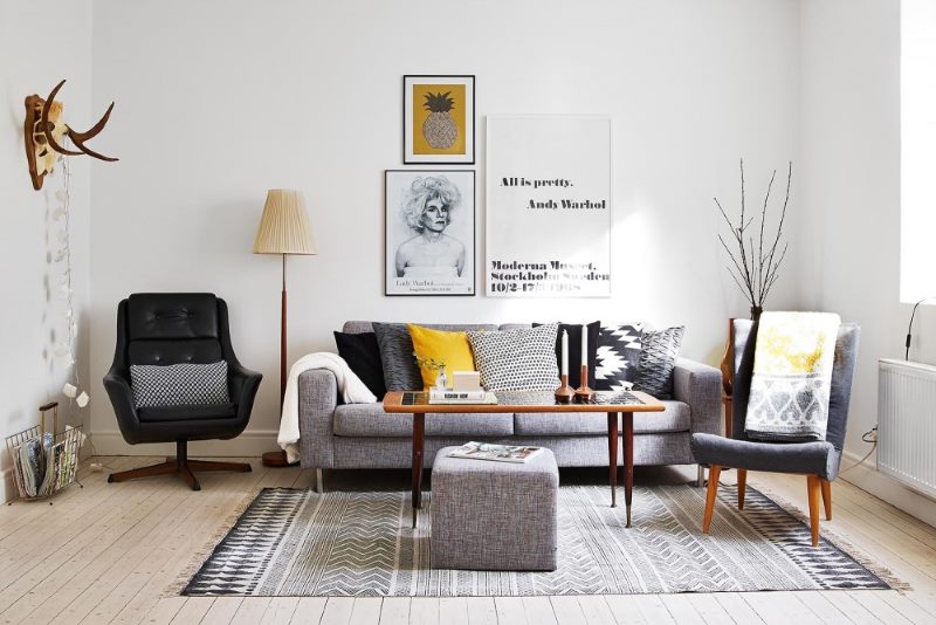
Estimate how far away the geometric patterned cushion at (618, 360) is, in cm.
427.3
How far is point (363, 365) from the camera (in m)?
4.273
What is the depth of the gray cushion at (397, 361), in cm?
422.7
